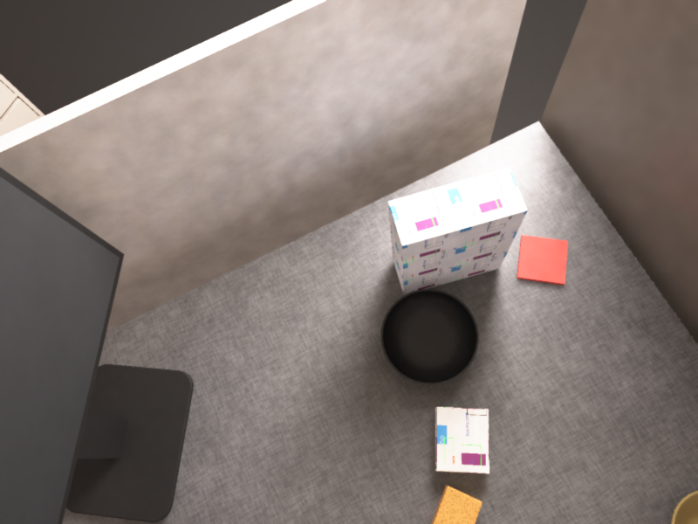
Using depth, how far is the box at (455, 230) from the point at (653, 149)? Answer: 30 cm or so.
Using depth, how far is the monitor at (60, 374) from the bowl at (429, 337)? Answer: 51 cm or so.
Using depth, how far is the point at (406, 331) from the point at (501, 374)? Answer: 15 cm or so.
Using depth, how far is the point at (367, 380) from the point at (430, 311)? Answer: 14 cm or so.
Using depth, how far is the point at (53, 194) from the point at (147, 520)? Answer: 48 cm or so.
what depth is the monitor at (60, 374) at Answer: The camera is 69 cm from the monitor at (60, 374).
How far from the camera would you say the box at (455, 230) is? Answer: Somewhere near 70 cm.
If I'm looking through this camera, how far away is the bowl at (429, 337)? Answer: Looks like 89 cm.
